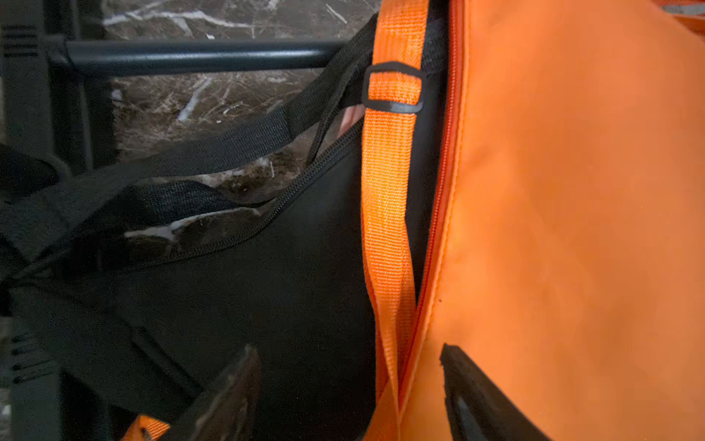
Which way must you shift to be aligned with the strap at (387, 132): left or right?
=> Right.
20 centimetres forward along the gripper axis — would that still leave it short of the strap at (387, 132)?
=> No.
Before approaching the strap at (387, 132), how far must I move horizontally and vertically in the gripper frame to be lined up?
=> Right: 2.0 centimetres, up: 6.8 centimetres.
